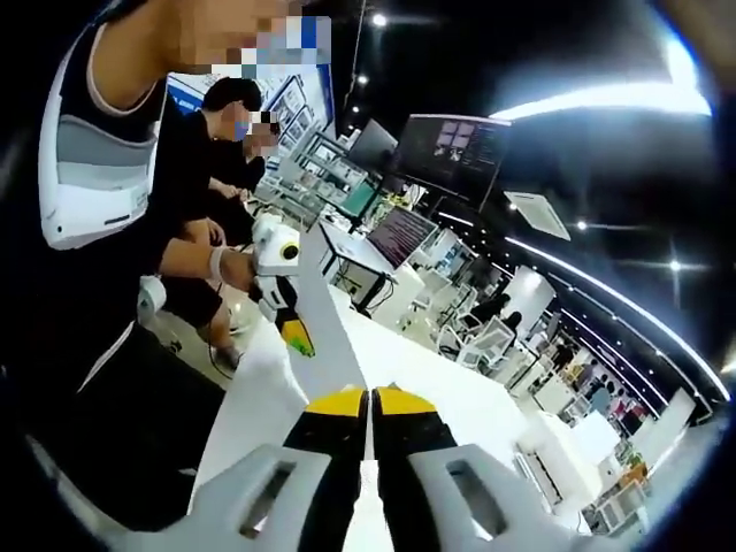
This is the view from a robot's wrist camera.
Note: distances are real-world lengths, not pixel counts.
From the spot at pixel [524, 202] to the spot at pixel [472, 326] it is 2.04 metres.
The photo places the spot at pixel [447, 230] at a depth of 5.34 metres.
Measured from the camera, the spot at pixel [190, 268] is 0.36 metres away.
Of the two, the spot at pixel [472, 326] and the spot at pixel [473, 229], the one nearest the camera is the spot at pixel [472, 326].
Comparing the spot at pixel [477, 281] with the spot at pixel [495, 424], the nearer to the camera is the spot at pixel [495, 424].
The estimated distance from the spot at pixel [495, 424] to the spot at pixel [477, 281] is 4.94 metres.
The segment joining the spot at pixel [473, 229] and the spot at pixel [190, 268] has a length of 5.73 metres.
